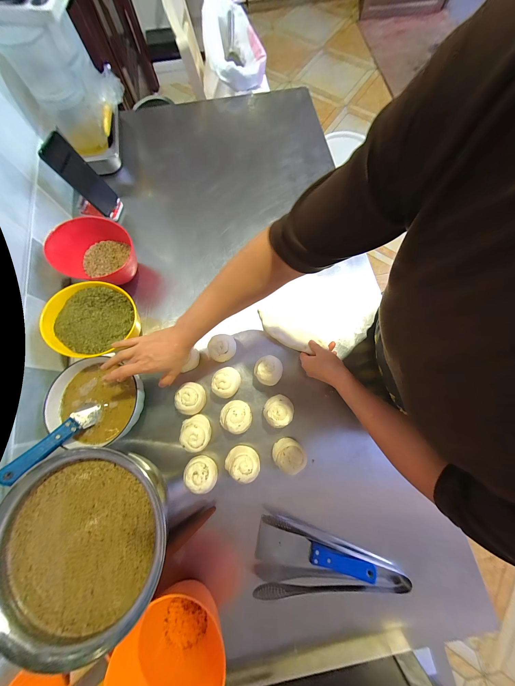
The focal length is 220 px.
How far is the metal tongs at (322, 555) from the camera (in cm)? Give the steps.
Endpoints: (253, 590), (411, 589)
Real size ≈ 29.7 cm
Size in the image = √((411 - 253)² + (590 - 589)²) = 158 px
Depth = focal length · real size / size in the image = 220 · 29.7 / 158 = 41.4 cm
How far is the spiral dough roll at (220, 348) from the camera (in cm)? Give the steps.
Endpoints: (207, 348), (236, 348)
Real size ≈ 6.8 cm
Size in the image = 236 - 207 = 29 px
Depth = focal length · real size / size in the image = 220 · 6.8 / 29 = 51.6 cm
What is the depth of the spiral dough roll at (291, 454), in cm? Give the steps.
Endpoints: (289, 437), (290, 475)
Real size ≈ 7.7 cm
Size in the image = √((290 - 289)² + (475 - 437)²) = 38 px
Depth = focal length · real size / size in the image = 220 · 7.7 / 38 = 44.6 cm
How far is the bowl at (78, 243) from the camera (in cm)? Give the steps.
Endpoints: (43, 253), (135, 253)
Real size ≈ 21.7 cm
Size in the image = 135 - 43 = 92 px
Depth = focal length · real size / size in the image = 220 · 21.7 / 92 = 51.9 cm
